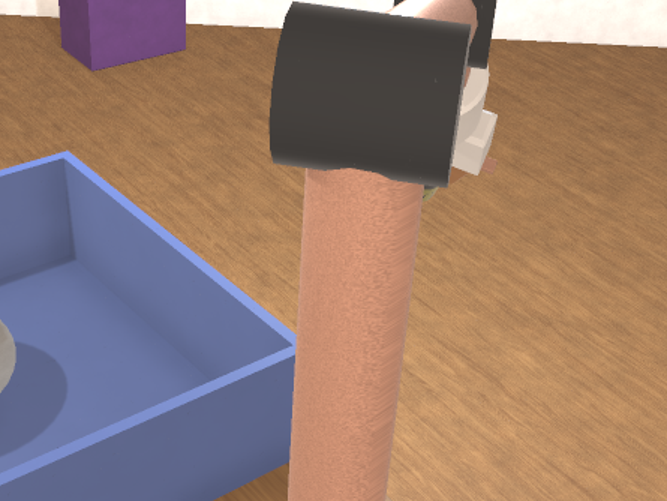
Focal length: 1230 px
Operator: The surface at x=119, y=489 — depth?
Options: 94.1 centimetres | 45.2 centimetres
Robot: 94.1 centimetres
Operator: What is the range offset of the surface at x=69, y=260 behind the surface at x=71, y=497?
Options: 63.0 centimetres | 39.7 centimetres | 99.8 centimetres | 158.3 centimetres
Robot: 39.7 centimetres
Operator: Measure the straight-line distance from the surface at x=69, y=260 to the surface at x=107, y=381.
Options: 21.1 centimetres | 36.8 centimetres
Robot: 21.1 centimetres
